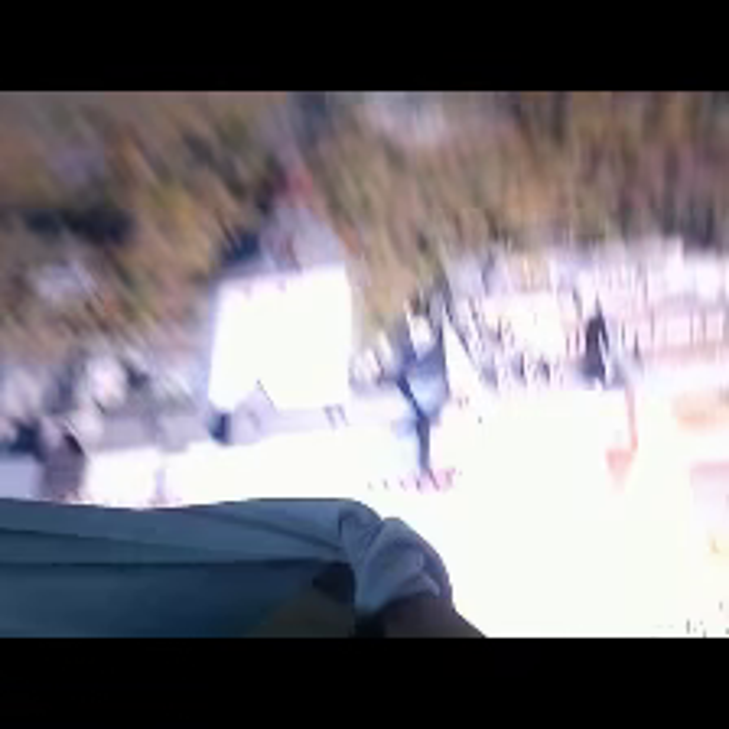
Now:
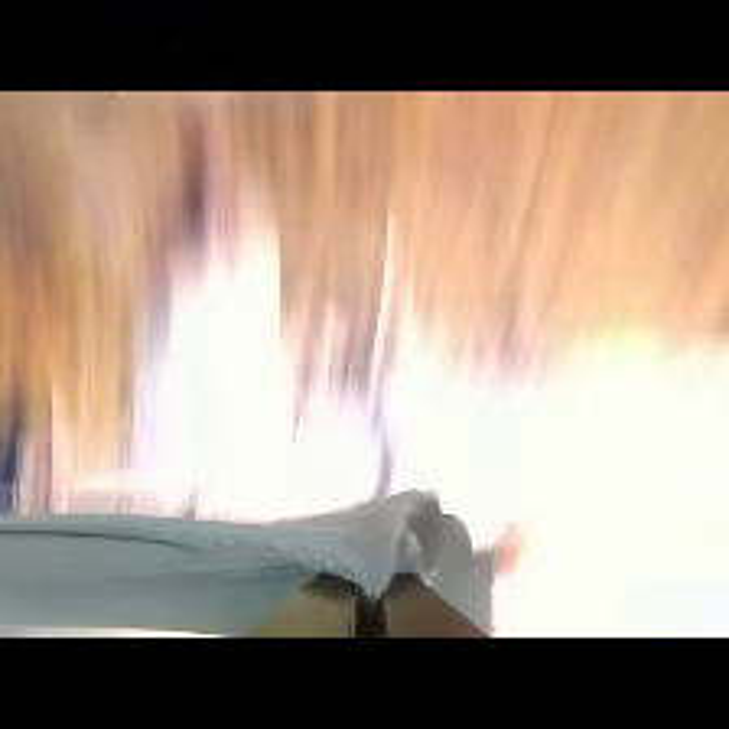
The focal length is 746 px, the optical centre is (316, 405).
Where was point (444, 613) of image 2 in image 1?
on the gripper
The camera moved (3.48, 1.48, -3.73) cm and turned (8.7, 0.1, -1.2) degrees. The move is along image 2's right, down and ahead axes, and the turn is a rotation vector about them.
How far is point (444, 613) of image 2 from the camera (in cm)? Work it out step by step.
Match in image 1: it moves with the camera, so can't triangulate
Depth by eye: about 14.7 cm
